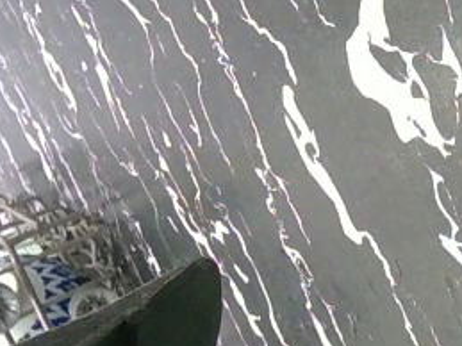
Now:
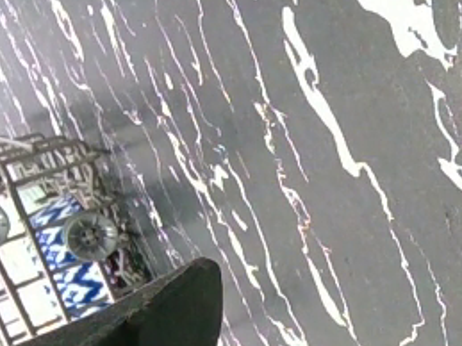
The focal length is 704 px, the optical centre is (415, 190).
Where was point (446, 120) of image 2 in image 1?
[446, 202]
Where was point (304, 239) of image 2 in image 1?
[307, 296]
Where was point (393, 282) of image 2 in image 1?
[397, 341]
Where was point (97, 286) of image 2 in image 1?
hidden
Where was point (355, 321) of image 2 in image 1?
out of view
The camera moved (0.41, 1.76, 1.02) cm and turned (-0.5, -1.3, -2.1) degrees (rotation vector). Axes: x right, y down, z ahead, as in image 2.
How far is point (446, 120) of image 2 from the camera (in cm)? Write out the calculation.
Match in image 1: (446, 202)
Lens distortion: small
Without the rotation = (446, 202) rotated by (0.5, 1.3, 2.1) degrees = (462, 197)
Disparity in y = 197 - 120 = 77 px
Pixels from centre = 197 - 190 = 7 px
Depth = (focal length · move down - pixels from centre · move ahead) / disparity = (704 · 1.76 - 7 · 1.02) / 77 = (1239.04 - 7.14) / 77 = 1231.9 / 77 = 16.0 cm
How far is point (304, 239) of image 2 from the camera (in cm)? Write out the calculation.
Match in image 1: (307, 296)
Lens distortion: small
Without the rotation = (307, 296) rotated by (0.5, 1.3, 2.1) degrees = (320, 286)
Disparity in y = 286 - 239 = 47 px
Pixels from centre = 286 - 190 = 96 px
Depth = (focal length · move down - pixels from centre · move ahead) / disparity = (704 · 1.76 - 96 · 1.02) / 47 = (1239.04 - 97.92) / 47 = 1141.12 / 47 = 24.3 cm
